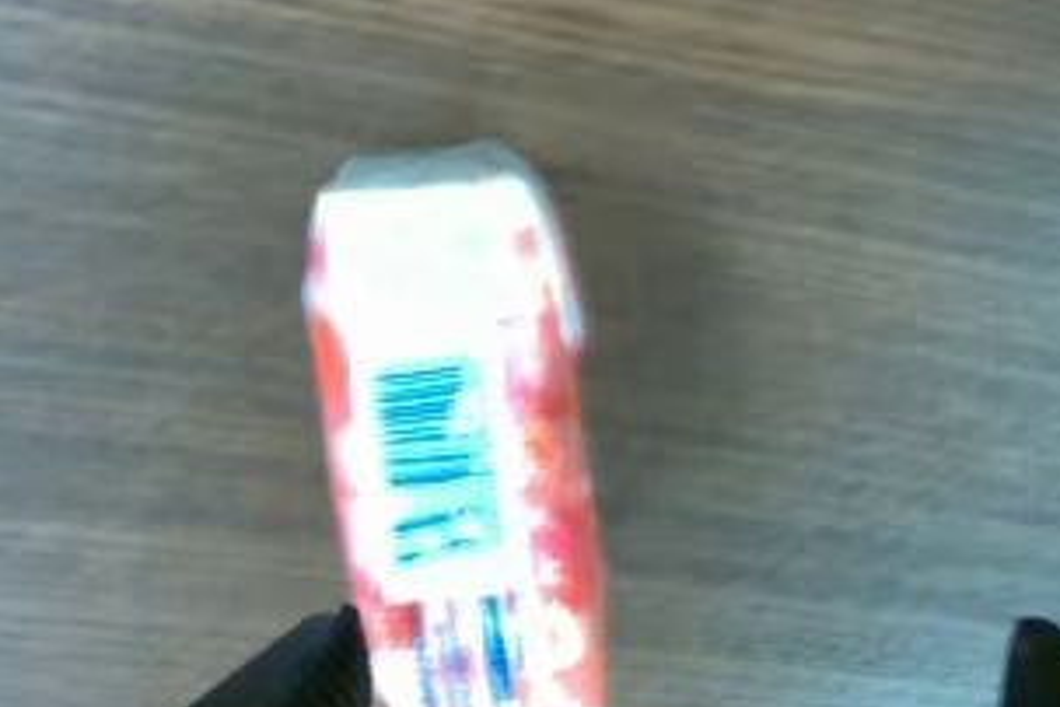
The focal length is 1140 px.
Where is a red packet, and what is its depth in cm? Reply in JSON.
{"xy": [439, 288], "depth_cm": 12.4}
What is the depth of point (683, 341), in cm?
18.5
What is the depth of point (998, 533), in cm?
20.1
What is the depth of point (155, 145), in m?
0.165
